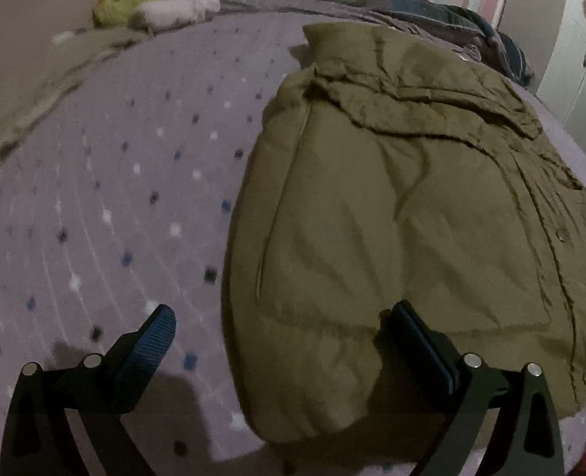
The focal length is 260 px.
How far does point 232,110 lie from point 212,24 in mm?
606

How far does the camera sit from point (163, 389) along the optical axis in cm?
12.2

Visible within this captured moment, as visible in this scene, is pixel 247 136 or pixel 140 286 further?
pixel 247 136

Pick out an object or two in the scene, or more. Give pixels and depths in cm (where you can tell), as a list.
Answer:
- purple dotted bedsheet (111, 200): 18.9 cm
- olive-green padded jacket (400, 217)

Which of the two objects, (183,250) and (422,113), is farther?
(422,113)

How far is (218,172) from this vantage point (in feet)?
0.70

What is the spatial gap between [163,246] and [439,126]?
262 mm

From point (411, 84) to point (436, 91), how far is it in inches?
1.34

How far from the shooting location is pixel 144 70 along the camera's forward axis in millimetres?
358

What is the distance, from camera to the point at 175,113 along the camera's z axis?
0.865 ft

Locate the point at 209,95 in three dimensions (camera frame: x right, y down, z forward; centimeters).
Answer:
(-10.4, -18.3, 28.8)

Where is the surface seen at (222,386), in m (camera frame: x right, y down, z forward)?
(-0.040, 0.086, 0.129)

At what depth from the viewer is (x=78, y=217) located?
0.18 metres

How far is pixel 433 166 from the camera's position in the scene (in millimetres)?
159

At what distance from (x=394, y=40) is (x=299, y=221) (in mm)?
351

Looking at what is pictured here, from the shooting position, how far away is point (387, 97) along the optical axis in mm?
258

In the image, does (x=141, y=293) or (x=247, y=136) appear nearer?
(x=141, y=293)

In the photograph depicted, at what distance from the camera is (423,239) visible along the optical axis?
135mm
